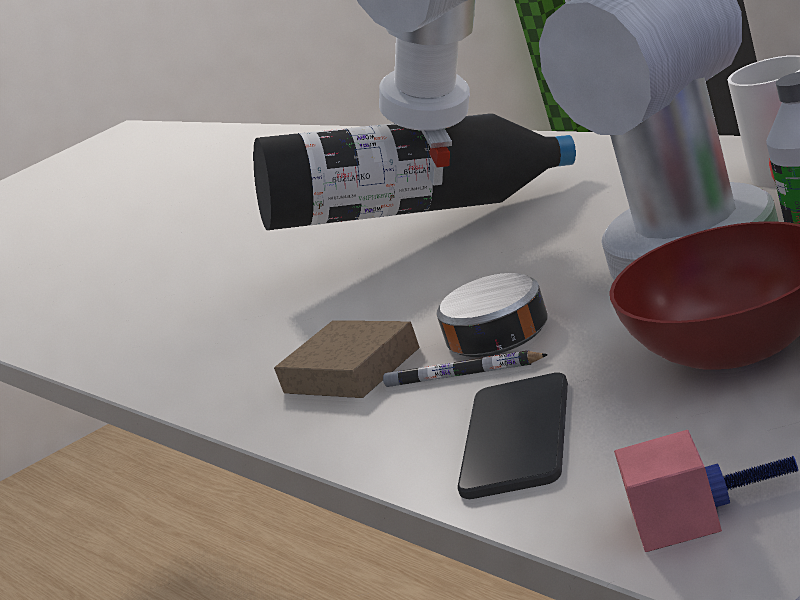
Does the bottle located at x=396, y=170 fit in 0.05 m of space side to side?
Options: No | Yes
No

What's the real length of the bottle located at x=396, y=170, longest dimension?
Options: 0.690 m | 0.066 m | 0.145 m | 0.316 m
0.316 m

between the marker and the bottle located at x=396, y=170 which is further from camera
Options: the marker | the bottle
the bottle

